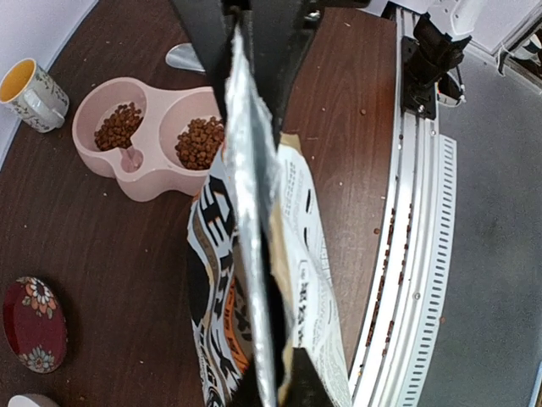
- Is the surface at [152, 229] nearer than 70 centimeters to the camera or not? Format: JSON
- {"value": true}
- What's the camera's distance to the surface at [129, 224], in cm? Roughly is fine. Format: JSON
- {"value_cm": 37}
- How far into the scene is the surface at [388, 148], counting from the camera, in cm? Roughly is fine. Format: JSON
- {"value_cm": 43}
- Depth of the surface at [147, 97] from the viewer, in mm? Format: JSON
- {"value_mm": 360}
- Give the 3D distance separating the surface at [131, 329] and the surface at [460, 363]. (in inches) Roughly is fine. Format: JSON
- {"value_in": 20}
